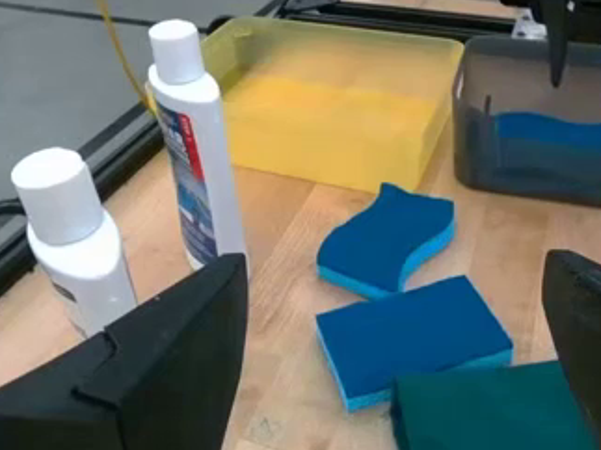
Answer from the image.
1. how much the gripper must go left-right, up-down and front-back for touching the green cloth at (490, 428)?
Right: 0.066 meters / down: 0.171 meters / forward: 0.141 meters.
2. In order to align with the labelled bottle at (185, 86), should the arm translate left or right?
Left.
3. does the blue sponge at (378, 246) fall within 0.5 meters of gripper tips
Yep.
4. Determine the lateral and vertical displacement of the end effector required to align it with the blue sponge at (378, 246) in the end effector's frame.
Right: 0.018 meters / down: 0.143 meters.
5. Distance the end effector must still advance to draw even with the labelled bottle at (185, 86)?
Approximately 0.236 meters.
